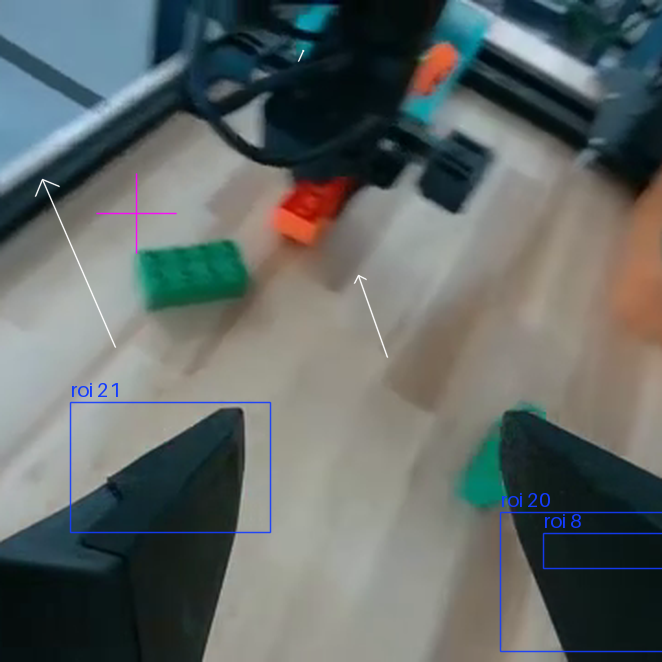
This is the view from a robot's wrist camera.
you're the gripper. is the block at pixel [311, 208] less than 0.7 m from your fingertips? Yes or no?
Yes.

